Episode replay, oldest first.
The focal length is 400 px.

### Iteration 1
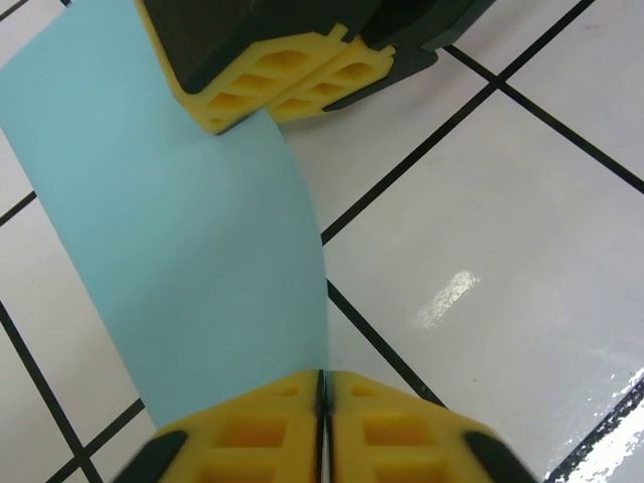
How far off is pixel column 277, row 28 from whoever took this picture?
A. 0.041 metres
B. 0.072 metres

B


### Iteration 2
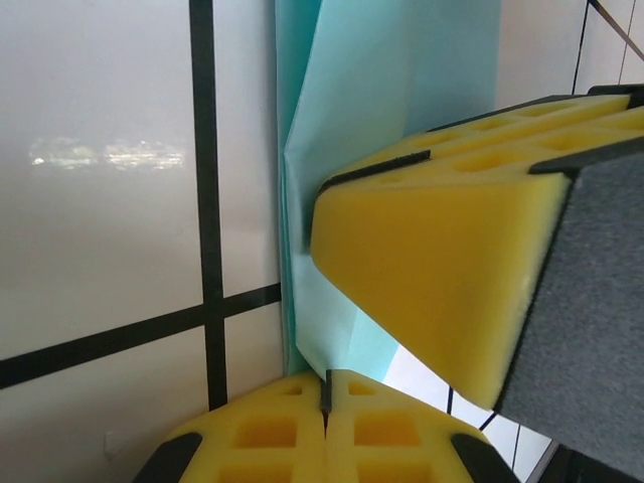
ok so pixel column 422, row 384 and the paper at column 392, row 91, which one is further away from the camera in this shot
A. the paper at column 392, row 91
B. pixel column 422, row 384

B

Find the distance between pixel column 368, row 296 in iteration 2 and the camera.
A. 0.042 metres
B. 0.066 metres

B

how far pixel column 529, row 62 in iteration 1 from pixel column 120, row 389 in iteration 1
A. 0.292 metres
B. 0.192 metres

B


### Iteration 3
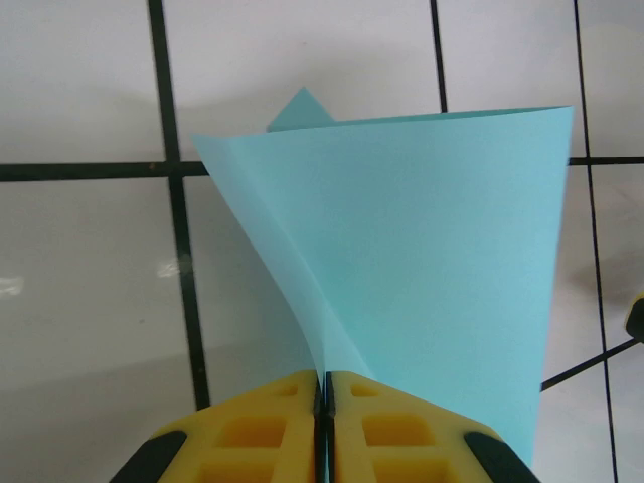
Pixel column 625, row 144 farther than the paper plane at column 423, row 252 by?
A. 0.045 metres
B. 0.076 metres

B


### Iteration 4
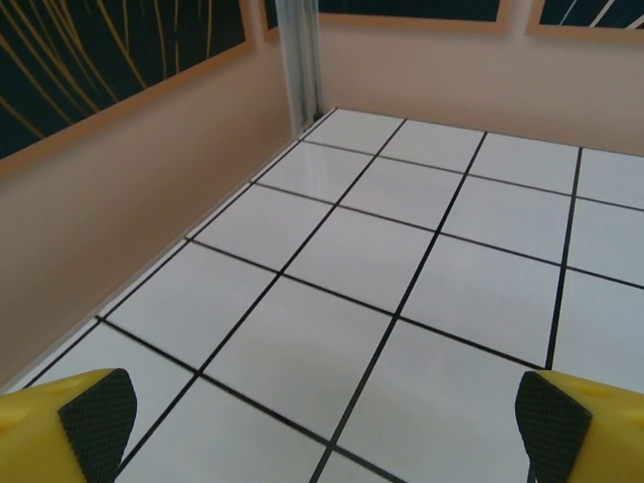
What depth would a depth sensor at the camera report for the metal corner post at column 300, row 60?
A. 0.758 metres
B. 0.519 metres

B

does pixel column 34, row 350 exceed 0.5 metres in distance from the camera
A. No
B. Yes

A

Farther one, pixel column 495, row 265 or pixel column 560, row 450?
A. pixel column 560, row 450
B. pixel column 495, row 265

B

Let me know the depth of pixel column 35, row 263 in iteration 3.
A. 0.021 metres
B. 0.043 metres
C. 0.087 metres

C

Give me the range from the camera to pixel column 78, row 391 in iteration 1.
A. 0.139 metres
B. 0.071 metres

A

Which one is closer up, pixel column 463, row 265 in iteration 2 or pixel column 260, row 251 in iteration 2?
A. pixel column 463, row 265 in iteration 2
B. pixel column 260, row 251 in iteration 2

A

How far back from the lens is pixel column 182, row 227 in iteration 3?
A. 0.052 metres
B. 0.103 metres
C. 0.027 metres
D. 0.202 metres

B

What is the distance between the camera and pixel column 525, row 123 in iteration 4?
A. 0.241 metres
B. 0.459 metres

B

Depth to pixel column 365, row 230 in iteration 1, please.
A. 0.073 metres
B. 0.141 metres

B

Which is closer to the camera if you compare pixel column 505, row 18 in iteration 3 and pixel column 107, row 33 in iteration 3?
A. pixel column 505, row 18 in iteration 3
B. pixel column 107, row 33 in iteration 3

B

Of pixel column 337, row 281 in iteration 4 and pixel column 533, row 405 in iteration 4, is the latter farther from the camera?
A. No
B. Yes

A

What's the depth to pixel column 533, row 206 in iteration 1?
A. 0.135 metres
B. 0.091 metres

A

